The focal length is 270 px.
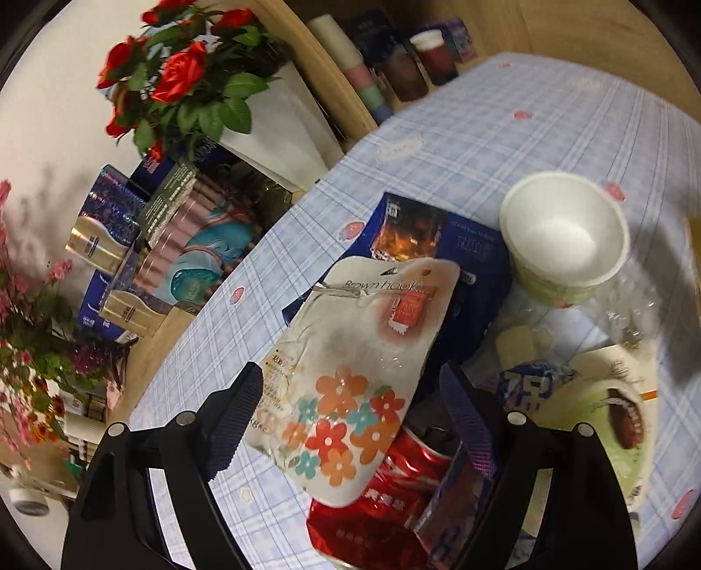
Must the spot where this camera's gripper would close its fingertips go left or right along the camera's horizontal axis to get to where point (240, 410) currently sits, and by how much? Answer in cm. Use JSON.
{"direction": "left", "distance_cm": 3.9}

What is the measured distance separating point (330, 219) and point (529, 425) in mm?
294

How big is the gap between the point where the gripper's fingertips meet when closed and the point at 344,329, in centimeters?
4.1

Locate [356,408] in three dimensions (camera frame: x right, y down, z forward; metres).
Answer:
(0.004, 0.062, 0.134)

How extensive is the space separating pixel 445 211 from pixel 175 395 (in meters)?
0.43

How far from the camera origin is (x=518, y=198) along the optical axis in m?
0.14

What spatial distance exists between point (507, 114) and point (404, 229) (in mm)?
240

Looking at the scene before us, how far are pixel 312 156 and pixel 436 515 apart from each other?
17.04 inches

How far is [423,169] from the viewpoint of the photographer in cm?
27.2

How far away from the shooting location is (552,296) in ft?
0.42

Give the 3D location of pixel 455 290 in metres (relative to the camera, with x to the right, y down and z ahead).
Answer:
(0.069, 0.000, 0.164)

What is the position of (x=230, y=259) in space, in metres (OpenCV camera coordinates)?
(-0.184, -0.049, 0.390)

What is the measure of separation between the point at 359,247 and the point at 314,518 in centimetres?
21.6

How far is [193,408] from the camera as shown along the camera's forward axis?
0.29 metres

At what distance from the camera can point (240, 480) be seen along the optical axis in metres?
0.21

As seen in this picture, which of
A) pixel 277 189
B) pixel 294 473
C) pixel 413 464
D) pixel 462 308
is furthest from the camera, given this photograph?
pixel 277 189

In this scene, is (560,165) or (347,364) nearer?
(347,364)

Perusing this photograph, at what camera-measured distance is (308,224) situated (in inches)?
13.08

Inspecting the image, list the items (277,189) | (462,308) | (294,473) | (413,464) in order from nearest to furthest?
1. (413,464)
2. (294,473)
3. (462,308)
4. (277,189)

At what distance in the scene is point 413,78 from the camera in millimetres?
385

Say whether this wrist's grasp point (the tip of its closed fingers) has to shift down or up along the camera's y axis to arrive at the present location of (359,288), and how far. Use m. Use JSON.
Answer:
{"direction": "up", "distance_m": 0.037}

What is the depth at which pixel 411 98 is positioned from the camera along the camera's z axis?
41.6 centimetres

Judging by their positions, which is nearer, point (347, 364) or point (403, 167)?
point (347, 364)

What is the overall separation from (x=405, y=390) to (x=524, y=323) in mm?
96

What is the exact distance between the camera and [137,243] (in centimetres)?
44.3

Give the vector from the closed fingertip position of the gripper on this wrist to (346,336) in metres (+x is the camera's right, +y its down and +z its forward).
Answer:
(-0.001, -0.007, 0.035)

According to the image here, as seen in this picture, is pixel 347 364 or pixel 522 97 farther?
pixel 522 97
